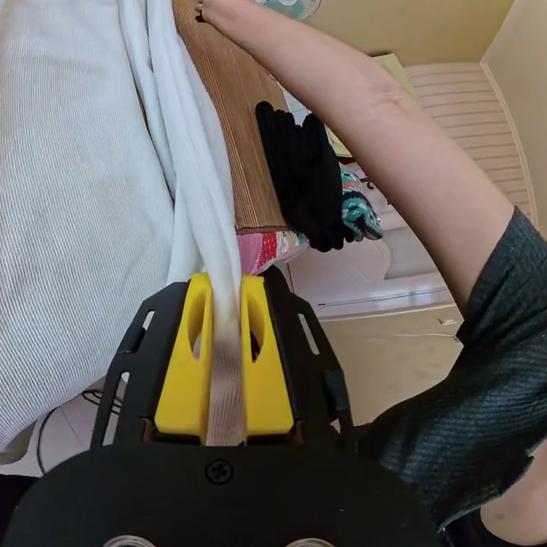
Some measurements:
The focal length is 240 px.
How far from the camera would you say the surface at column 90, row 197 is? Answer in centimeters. 14.8 cm
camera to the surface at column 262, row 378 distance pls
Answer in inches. 3.0 in
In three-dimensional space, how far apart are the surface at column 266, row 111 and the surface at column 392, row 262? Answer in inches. 85.1 in
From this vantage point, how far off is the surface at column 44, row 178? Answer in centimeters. 11.6 cm
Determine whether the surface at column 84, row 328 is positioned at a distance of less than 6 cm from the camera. no
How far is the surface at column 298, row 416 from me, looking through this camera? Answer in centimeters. 6.5 cm
